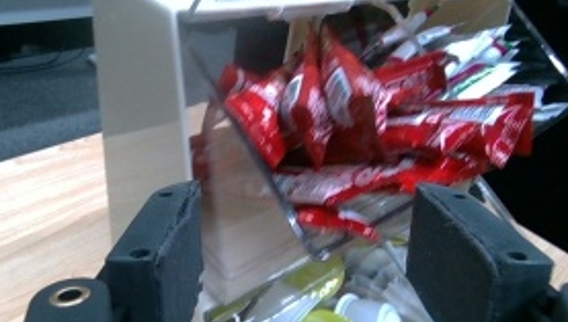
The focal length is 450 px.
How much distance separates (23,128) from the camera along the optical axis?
151.5 centimetres

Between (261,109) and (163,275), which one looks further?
(261,109)

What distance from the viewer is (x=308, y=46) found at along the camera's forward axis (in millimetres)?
206

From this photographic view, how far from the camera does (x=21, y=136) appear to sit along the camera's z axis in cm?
148.0

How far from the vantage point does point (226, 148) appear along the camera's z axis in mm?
162

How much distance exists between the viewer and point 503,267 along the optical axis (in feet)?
0.23

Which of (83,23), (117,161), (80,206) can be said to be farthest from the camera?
(83,23)

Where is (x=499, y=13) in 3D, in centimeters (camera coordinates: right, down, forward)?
(14.7, -10.0, 31.8)

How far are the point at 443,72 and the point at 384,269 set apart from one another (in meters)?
0.17

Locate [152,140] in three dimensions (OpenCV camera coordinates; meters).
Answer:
(-0.054, -0.008, 0.180)

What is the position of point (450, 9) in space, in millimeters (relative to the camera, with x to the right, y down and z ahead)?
(114, -104, 319)

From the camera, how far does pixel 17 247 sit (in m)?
0.35

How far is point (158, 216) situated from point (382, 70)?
15.2 centimetres

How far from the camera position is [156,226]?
7.9cm

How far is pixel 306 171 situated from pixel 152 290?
10.4 centimetres

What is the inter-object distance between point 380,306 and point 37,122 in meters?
1.61

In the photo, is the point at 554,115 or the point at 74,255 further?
the point at 74,255

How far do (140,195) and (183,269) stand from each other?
0.436ft

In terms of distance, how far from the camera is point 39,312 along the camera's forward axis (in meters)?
0.06

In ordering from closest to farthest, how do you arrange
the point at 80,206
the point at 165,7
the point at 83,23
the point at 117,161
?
the point at 165,7, the point at 117,161, the point at 80,206, the point at 83,23

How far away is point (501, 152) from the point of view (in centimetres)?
18.2

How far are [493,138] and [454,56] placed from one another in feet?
0.16

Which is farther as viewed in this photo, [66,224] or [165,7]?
[66,224]
